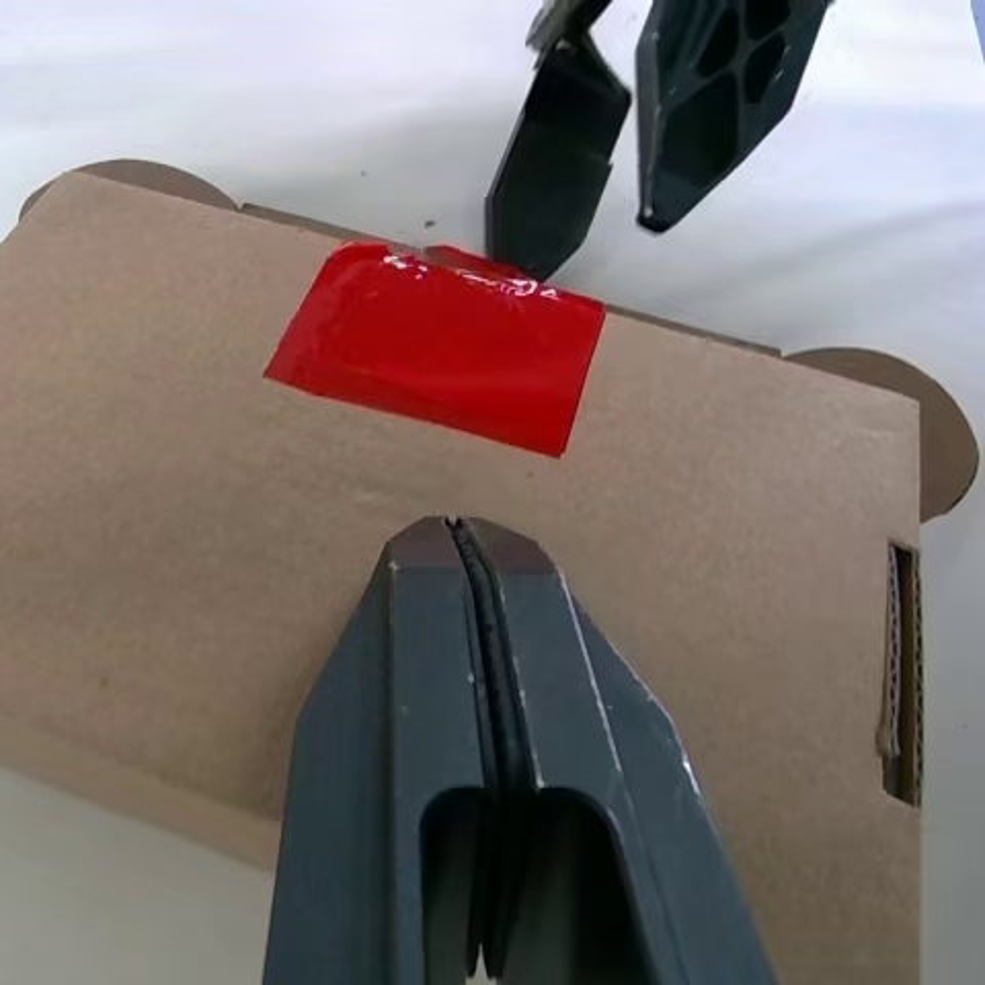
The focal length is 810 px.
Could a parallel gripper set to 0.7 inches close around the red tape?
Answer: No.
